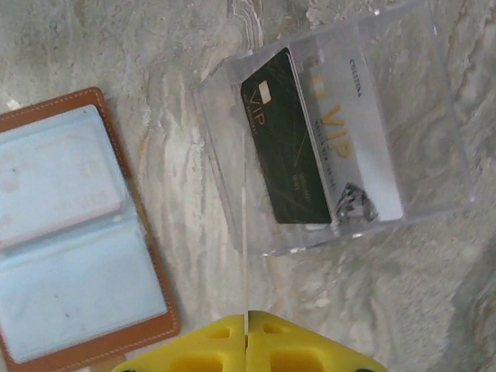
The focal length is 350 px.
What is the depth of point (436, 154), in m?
0.230
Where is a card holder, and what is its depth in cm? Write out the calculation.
Pixel: (47, 200)
Edge pixels: (18, 111), (97, 360)
Apparent size = √((97 − 18)² + (360 − 111)²) = 261 px
Physical size ≈ 15.6 cm
Distance = focal length × physical size / apparent size = 350 × 15.6 / 261 = 20.9 cm
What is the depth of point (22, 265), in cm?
20.4
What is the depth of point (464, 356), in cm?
23.7
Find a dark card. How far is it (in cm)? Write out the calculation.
Pixel: (270, 92)
Edge pixels: (263, 65), (302, 222)
Apparent size = √((302 − 263)² + (222 − 65)²) = 162 px
Physical size ≈ 8.7 cm
Distance = focal length × physical size / apparent size = 350 × 8.7 / 162 = 18.8 cm
